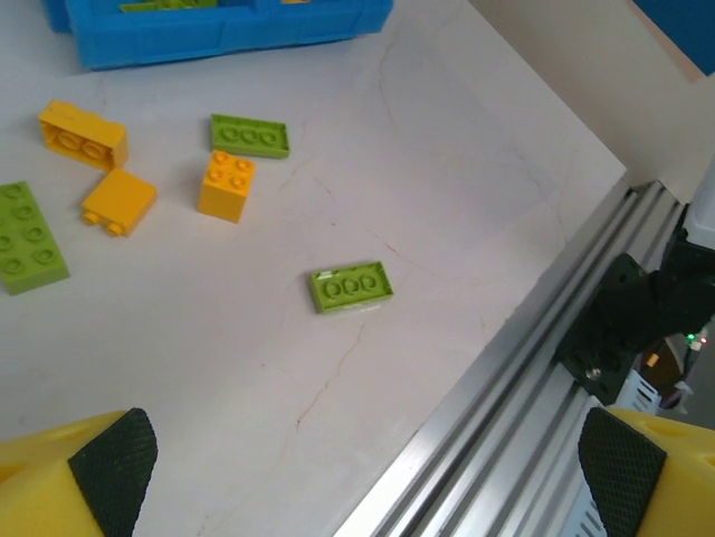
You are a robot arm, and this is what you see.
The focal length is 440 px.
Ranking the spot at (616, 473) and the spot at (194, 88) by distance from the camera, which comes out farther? spot at (194, 88)
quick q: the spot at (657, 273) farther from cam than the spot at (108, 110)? yep
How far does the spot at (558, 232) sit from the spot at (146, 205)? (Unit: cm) 42.2
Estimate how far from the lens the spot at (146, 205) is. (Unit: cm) 30.5
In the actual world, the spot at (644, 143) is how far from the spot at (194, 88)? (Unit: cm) 62.6
